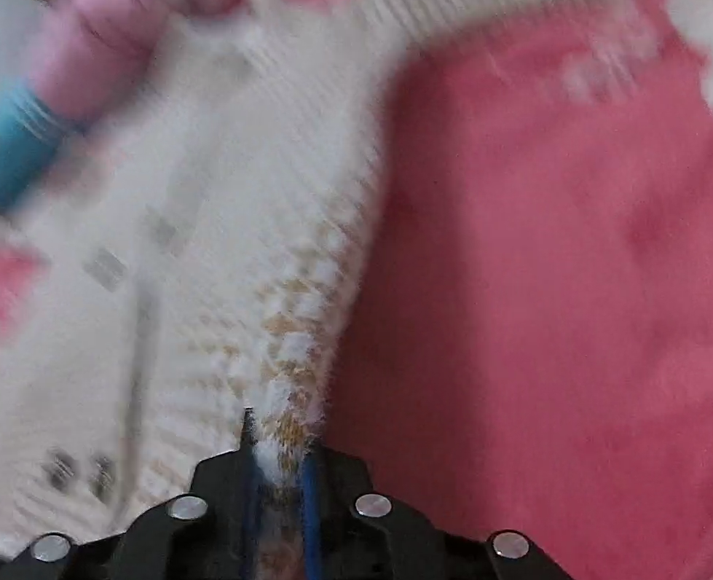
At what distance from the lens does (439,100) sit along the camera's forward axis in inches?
10.25

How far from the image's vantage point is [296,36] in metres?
0.377

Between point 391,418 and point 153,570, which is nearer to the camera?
point 153,570

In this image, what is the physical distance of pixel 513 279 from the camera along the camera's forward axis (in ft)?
0.594

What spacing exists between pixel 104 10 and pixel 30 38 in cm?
232.3

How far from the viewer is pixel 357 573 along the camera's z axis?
6.7 centimetres

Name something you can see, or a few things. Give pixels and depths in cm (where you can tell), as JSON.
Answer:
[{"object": "coat", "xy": [251, 237]}, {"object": "pink blanket", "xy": [608, 283], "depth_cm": 15.8}]

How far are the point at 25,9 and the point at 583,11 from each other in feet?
10.485

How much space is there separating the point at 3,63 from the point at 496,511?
9.946 feet

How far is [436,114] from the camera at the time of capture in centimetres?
25.7

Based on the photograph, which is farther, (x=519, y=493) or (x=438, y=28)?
(x=438, y=28)

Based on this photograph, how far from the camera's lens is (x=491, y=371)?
6.47 inches

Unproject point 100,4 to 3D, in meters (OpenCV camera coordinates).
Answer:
(-0.422, -0.521, 0.579)

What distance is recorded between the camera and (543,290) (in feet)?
0.561

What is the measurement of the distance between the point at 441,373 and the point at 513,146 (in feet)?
0.414

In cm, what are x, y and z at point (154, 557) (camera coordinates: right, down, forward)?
(-3.1, 4.4, 5.8)

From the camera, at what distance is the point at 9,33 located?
1.798 m

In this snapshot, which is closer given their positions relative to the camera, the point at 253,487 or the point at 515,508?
the point at 253,487
